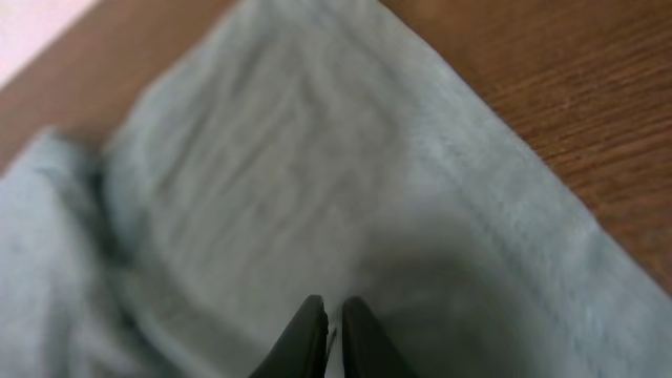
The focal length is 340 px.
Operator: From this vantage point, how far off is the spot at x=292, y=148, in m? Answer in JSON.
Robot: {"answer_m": 0.125}
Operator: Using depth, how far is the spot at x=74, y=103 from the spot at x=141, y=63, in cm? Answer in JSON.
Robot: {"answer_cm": 6.4}
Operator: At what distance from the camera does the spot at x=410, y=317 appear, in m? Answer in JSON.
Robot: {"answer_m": 0.095}
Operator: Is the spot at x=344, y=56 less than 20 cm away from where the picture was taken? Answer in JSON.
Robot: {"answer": true}
